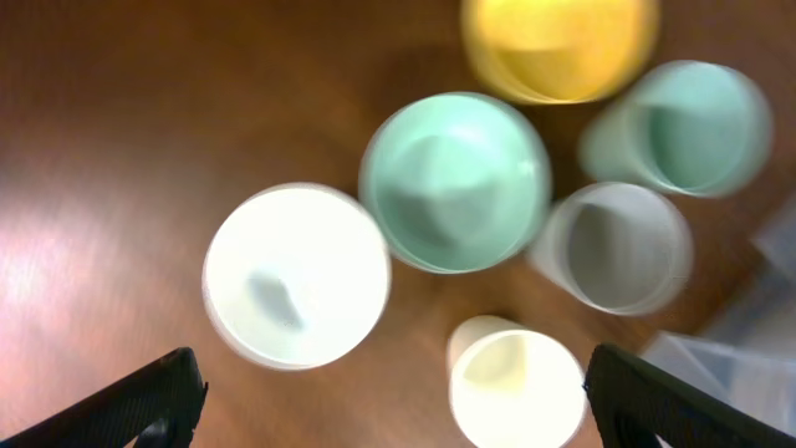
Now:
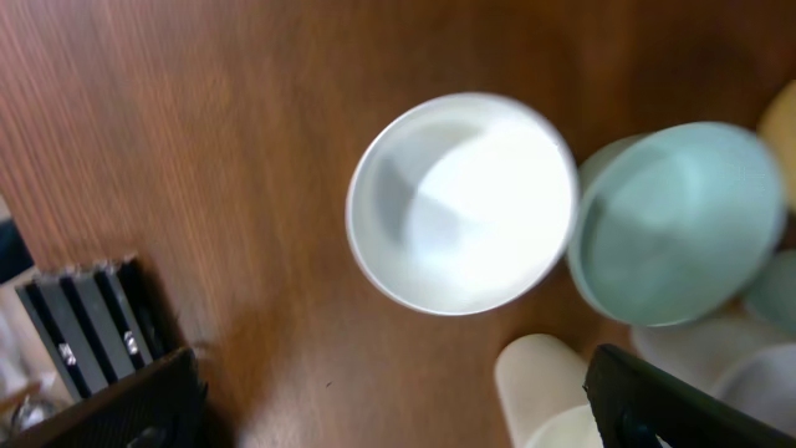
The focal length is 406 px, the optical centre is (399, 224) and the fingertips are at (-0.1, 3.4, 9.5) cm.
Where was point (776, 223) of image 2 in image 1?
[518, 122]
